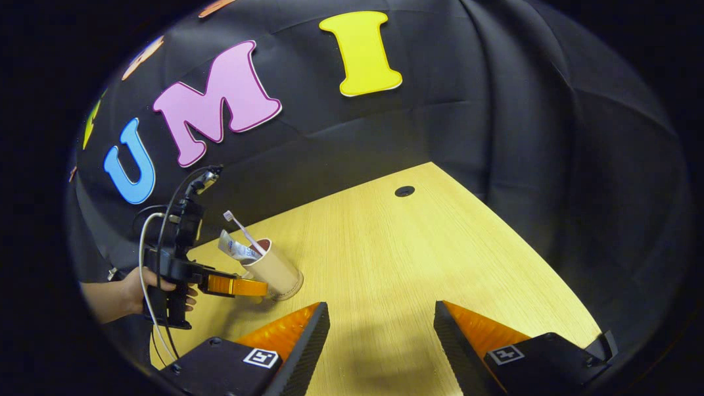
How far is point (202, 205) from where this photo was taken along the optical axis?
609 mm

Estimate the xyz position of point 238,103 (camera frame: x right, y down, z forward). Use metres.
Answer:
(-0.307, -0.291, 0.453)

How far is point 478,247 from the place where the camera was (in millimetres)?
297

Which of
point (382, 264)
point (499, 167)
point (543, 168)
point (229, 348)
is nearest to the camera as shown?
point (229, 348)

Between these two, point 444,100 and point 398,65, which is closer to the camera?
point 398,65

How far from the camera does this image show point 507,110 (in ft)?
1.405

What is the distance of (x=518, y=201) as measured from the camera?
0.505 m

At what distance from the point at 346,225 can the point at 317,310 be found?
0.373 metres

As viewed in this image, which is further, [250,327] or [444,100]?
[444,100]

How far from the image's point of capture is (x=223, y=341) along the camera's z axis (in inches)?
2.55

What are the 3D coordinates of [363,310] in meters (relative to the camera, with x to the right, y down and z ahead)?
(0.013, 0.188, 0.271)

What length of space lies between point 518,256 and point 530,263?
2.6 centimetres

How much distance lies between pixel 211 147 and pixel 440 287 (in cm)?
67.4

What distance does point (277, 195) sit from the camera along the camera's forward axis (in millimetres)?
646

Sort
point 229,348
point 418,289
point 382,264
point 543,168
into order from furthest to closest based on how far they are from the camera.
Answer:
point 543,168
point 382,264
point 418,289
point 229,348

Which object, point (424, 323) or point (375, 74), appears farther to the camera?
point (375, 74)

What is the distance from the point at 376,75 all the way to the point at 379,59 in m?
0.059

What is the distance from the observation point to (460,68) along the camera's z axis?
45.2cm

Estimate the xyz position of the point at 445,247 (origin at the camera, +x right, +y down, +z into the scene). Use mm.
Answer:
(161, 94, 328)

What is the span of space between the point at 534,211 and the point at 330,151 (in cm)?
66.0

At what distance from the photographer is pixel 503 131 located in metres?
0.468

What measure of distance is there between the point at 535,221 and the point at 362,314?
0.618 m

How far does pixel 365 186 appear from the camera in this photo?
2.135 feet
